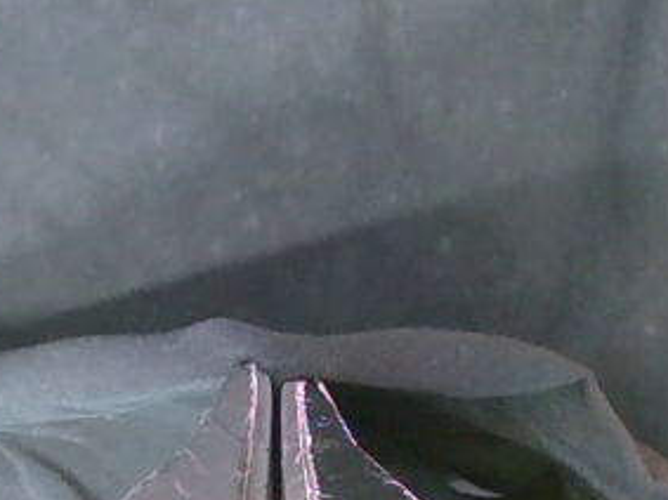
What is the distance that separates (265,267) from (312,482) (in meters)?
0.179

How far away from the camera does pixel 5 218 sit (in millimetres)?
287

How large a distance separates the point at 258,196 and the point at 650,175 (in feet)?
0.347

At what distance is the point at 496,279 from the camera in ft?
0.848

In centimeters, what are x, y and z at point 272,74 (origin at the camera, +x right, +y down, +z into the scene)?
(-1.7, -4.8, 25.7)

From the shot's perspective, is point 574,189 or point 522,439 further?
point 574,189

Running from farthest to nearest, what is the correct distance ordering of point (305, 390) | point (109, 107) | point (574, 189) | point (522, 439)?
point (109, 107) → point (574, 189) → point (522, 439) → point (305, 390)

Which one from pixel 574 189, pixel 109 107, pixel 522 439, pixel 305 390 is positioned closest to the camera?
pixel 305 390

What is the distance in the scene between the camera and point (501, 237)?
256mm

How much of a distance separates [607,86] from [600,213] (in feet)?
0.108

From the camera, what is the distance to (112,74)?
0.874 feet

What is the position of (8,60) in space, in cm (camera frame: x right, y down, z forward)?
(-9.7, -5.6, 27.2)

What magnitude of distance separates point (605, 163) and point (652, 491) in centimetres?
8.3

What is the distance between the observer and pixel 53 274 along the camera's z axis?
290 millimetres

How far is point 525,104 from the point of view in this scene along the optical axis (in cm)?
24.5

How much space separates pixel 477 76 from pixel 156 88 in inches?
3.55

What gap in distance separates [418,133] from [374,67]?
0.021 m

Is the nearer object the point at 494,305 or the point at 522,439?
the point at 522,439

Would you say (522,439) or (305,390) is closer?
(305,390)

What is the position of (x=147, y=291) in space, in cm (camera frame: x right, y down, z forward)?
(-5.8, 1.3, 28.4)

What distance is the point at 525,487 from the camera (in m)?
0.230

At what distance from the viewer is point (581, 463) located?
0.218 m

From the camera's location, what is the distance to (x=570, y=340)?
0.830 feet
